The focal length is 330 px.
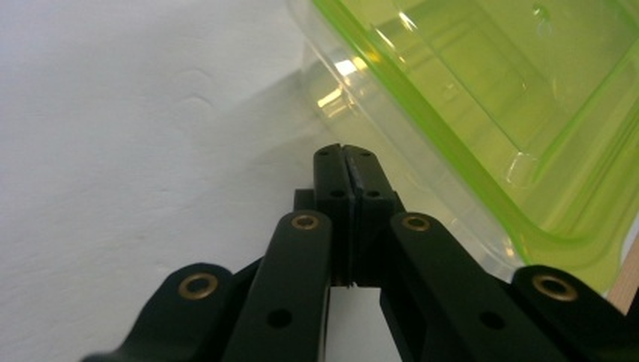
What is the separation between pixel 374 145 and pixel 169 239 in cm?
7.9

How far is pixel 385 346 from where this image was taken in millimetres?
106

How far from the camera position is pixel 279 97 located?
4.95 inches

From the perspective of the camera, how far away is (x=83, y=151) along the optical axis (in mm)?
97

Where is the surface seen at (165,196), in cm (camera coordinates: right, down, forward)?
(-4.7, 0.5, 10.0)

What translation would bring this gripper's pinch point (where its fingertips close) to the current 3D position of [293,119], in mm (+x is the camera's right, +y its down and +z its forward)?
(-15, -19, 17)

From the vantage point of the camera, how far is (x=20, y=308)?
80mm

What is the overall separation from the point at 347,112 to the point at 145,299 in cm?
9.1

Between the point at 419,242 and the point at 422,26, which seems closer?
the point at 419,242

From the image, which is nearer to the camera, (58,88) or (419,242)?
(419,242)

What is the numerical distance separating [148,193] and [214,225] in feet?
0.07

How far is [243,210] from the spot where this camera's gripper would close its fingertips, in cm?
3.3

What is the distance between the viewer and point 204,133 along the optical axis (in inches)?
4.37

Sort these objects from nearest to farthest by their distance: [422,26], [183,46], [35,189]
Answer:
[35,189] < [183,46] < [422,26]

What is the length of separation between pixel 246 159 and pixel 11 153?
0.07 metres

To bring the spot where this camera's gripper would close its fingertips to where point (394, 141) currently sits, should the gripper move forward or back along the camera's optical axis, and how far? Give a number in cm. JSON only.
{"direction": "forward", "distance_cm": 2.4}

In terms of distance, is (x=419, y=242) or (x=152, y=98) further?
(x=152, y=98)

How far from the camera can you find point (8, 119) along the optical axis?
93 mm

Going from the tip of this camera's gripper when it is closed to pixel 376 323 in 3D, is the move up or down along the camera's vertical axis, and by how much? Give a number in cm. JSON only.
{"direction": "down", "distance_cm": 5.1}

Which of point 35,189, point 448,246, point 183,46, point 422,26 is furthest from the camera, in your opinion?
point 422,26

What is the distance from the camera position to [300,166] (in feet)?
0.39

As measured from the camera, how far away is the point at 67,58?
0.342 ft

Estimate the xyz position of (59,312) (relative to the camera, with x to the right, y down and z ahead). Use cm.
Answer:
(-6.6, 3.3, 8.2)

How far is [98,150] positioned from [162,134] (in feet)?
0.06

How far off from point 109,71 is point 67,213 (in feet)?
0.16

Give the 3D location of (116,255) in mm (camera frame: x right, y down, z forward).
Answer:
(-56, 21, 90)

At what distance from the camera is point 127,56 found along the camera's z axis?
11.1 cm
